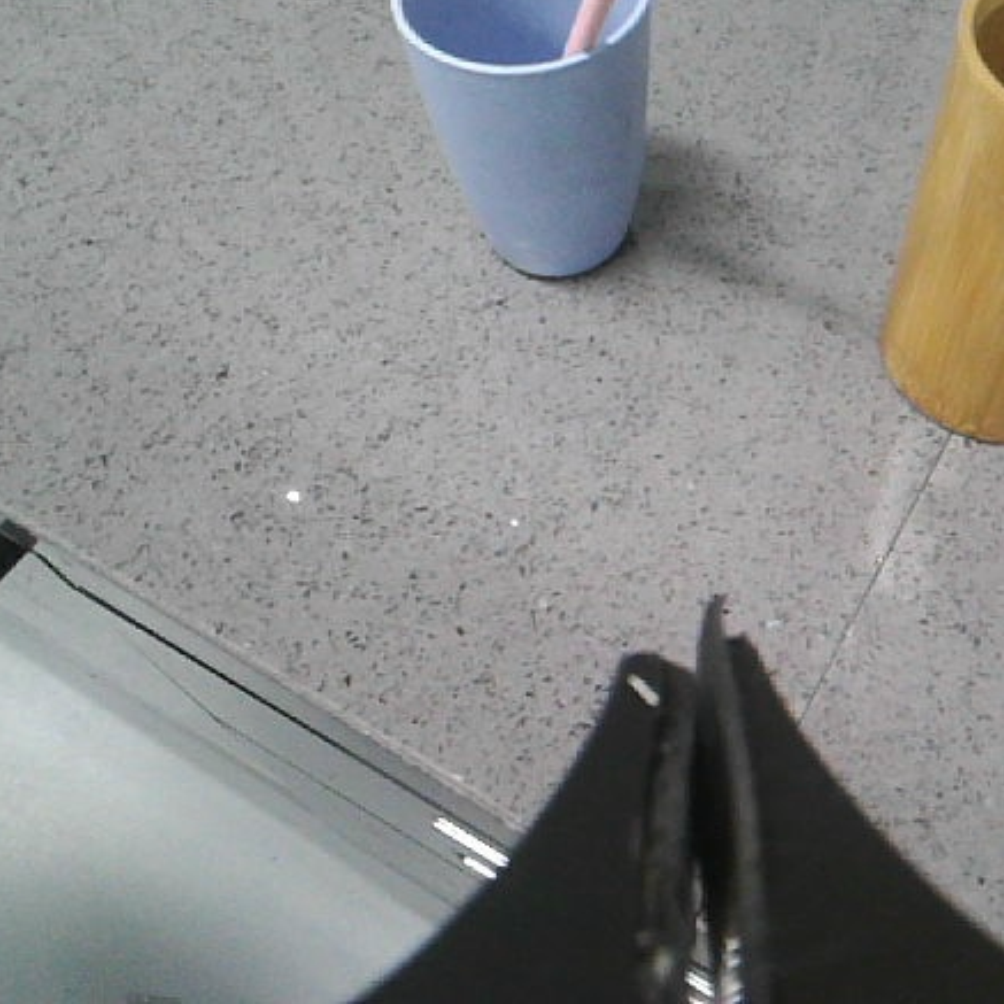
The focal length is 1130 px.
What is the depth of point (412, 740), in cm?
32.5
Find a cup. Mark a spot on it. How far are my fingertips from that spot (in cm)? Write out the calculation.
Where the fingertips would meet: at (699, 736), depth ≈ 11.7 cm
Cup: at (543, 129), depth ≈ 34.1 cm
Forward = object depth - fingertip depth = 34.1 - 11.7 = 22.4 cm
Right of the fingertips ≈ -4.1 cm
Down from the fingertips ≈ -12.1 cm
Total distance = sqrt(forward^2 + right^2 + down^2) = sqrt(22.4^2 + (-4.1)^2 + (-12.1)^2) = 25.8 cm
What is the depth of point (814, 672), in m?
0.335
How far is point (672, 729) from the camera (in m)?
0.095
